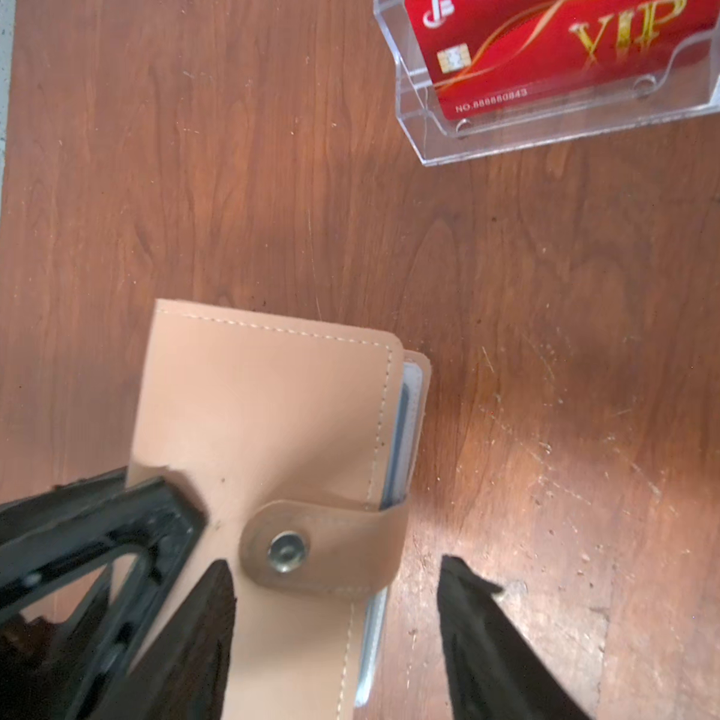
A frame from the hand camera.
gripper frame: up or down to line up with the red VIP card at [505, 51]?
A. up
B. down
A
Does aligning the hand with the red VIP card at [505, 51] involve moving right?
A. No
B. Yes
B
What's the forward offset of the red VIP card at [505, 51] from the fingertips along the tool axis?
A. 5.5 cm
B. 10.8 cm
B
